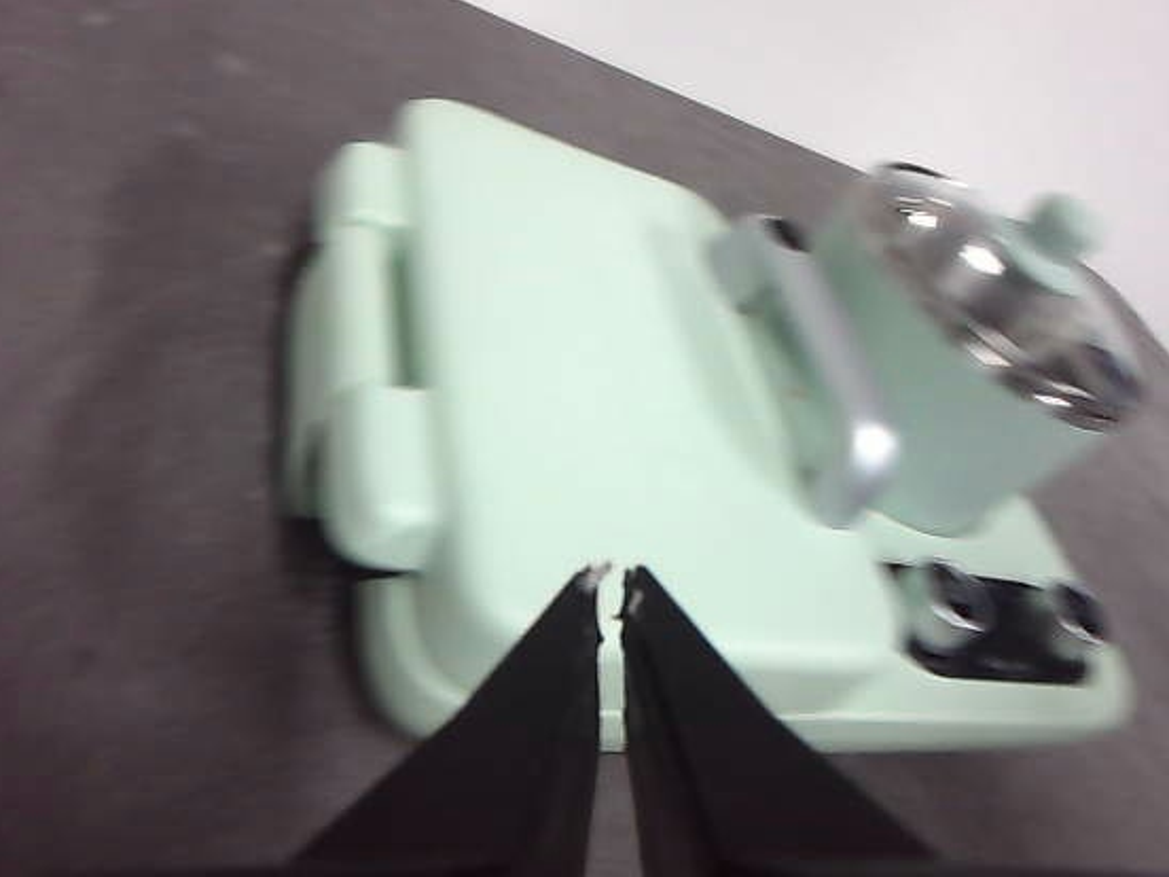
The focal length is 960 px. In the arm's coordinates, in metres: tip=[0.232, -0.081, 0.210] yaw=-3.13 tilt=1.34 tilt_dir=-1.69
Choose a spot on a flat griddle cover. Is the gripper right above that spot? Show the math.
Flat griddle cover: pixel (553, 390)
Going straight down, the gripper lands: below the image
Error right in the image ≈ 0.025 m
Error up in the image ≈ 0.163 m
Image right, in the arm's axes = (cos(yaw), sin(yaw)) = (cos(-3.13), sin(-3.13)) = (-1.000, -0.012)
Image up, in the arm's axes = (-sin(yaw), cos(yaw)) = (0.012, -1.000)
Move = error right × image right + error up × image up = 0.025 × (-1.000, -0.012) + 0.163 × (0.012, -1.000) = (-0.023, -0.163) m
Target = tip + move = (0.232, -0.081) + (-0.023, -0.163) = (0.209, -0.244) m
Length of the move = √((-0.023)² + (-0.163)²) = 0.165 m
Lined up (within 0.02 m)? 0.165 ≥ 0.02, so no
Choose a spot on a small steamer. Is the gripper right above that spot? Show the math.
Small steamer: pixel (956, 390)
Going straight down, the gripper lands: below the image
Error right in the image ≈ 0.183 m
Error up in the image ≈ 0.222 m
Image right, in the arm's axes = (cos(yaw), sin(yaw)) = (cos(-3.13), sin(-3.13)) = (-1.000, -0.012)
Image up, in the arm's axes = (-sin(yaw), cos(yaw)) = (0.012, -1.000)
Move = error right × image right + error up × image up = 0.183 × (-1.000, -0.012) + 0.222 × (0.012, -1.000) = (-0.180, -0.224) m
Target = tip + move = (0.232, -0.081) + (-0.180, -0.224) = (0.052, -0.305) m
Length of the move = √((-0.180)² + (-0.224)²) = 0.287 m
Lined up (within 0.02 m)? 0.287 ≥ 0.02, so no
